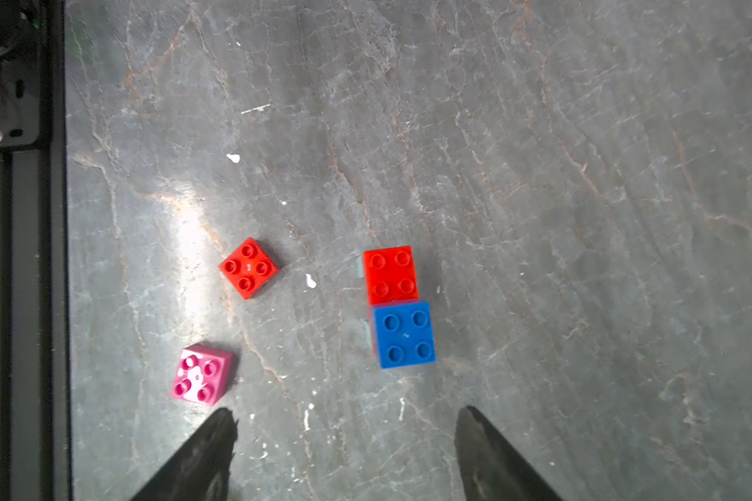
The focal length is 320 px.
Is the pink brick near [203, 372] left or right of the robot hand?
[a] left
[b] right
a

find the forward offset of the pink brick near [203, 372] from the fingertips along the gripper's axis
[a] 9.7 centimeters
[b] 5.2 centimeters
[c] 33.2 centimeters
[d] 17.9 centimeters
a

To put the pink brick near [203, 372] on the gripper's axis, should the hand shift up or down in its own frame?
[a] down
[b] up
a

